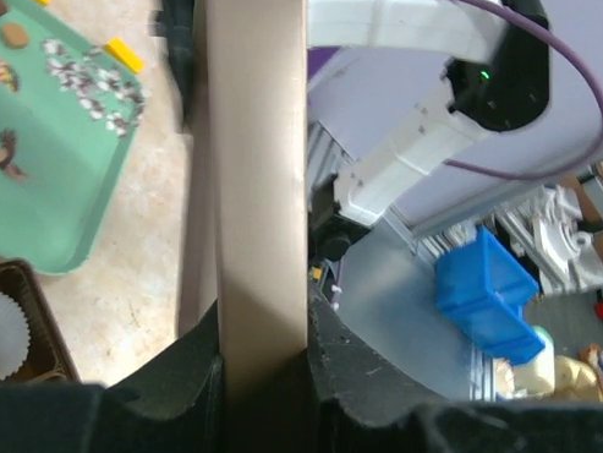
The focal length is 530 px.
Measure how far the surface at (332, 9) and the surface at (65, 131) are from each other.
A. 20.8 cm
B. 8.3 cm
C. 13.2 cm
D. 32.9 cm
D
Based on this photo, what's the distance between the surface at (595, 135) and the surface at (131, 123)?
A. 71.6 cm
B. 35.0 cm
A
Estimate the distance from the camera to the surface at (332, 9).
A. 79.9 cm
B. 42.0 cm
B
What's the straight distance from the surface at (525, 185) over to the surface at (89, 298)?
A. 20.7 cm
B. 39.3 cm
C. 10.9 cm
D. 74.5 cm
D
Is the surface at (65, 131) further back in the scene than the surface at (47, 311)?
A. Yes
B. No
A
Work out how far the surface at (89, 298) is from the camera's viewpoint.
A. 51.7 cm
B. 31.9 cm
A
